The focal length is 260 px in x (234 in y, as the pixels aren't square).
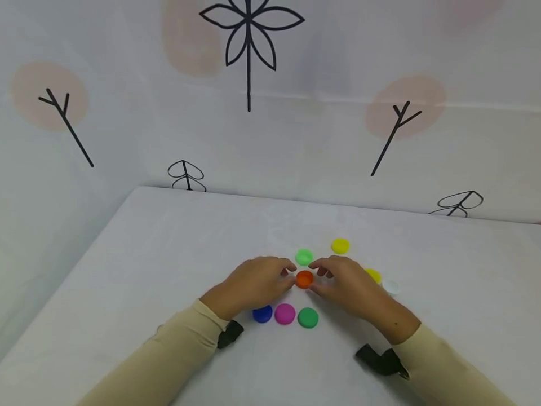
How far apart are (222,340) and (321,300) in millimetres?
182

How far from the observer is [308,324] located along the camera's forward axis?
421 mm

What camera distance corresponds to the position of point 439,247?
0.54m

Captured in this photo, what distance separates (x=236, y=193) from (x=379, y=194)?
0.33 meters

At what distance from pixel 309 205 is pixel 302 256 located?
0.17 m

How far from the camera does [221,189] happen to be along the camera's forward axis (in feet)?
2.15

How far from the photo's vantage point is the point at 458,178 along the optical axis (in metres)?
0.55

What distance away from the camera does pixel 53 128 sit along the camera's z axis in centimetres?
45.2

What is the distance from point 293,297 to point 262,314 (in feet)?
0.20

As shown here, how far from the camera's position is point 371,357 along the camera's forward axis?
1.254 ft

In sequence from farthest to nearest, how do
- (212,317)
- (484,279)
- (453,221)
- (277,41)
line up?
(453,221) > (484,279) > (277,41) > (212,317)

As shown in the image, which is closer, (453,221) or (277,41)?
(277,41)

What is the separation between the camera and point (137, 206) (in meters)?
0.59

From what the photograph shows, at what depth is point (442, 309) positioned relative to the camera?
1.501ft

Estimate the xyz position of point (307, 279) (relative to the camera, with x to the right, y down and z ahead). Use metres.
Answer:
(0.066, 0.150, 0.473)

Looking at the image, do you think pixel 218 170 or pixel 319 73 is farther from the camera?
pixel 218 170

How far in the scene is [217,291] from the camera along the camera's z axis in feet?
1.16

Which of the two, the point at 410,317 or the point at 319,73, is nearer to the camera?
the point at 410,317

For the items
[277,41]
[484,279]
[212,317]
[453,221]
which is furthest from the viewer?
[453,221]

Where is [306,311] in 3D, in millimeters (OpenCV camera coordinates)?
(58, 197, 434)

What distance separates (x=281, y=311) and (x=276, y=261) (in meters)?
0.09

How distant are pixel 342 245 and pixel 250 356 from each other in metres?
0.27

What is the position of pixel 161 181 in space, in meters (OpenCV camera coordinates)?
(-0.272, -0.060, 0.646)
